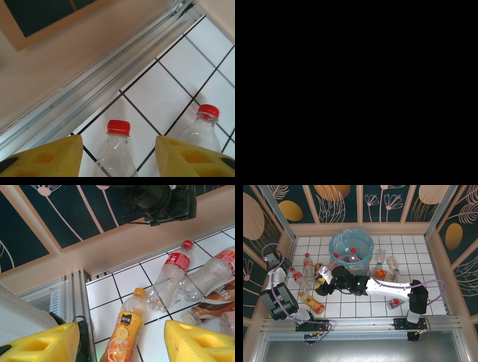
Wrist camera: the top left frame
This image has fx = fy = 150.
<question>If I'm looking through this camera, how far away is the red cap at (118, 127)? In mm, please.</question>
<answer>183 millimetres</answer>
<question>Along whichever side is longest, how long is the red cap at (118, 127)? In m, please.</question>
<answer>0.030 metres</answer>
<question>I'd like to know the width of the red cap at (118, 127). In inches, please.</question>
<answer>0.7 inches</answer>
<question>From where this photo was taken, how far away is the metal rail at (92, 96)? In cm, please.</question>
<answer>23.3 centimetres</answer>
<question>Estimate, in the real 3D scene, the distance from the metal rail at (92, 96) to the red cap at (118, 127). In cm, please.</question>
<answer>7.4 centimetres</answer>
